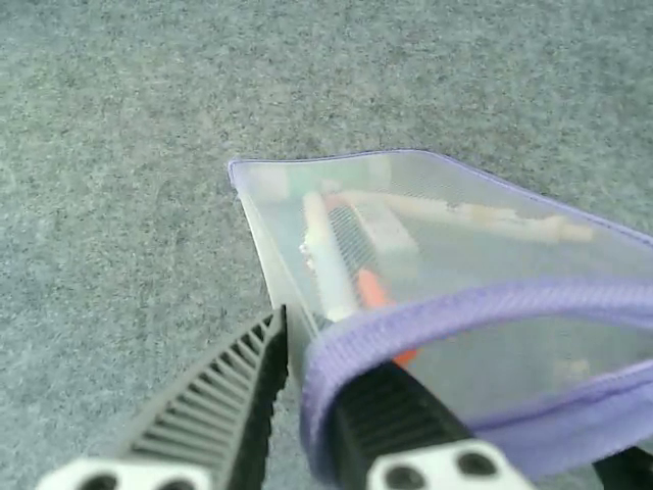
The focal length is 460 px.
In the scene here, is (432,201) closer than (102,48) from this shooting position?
Yes

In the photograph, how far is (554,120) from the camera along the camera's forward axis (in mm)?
307

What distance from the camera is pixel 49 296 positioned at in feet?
0.90

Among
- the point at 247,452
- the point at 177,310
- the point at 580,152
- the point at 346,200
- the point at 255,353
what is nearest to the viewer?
the point at 247,452

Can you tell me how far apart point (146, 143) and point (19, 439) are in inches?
7.32

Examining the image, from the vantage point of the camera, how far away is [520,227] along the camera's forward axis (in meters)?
0.25

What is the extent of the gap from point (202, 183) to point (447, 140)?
16.1 cm

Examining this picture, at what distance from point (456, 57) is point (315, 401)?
288 millimetres

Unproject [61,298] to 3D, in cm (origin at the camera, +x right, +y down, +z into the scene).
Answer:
(-15.5, 3.1, 27.2)

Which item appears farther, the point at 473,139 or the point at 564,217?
the point at 473,139

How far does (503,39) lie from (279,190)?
7.78 inches

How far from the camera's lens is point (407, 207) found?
0.816 feet

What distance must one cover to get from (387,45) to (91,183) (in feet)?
0.71

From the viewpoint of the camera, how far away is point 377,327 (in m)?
0.11

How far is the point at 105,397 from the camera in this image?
0.845 feet

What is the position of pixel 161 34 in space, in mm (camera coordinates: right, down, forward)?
(-113, -147, 321)

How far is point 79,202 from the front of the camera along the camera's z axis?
288 mm

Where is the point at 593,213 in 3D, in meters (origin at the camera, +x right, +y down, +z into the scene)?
(0.169, -0.020, 0.290)

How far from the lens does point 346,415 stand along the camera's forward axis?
9.2 centimetres

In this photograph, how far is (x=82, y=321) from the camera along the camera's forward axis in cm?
26.9

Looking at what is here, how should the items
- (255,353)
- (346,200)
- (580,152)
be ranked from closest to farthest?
(255,353) < (346,200) < (580,152)

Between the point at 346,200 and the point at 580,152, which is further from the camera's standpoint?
the point at 580,152
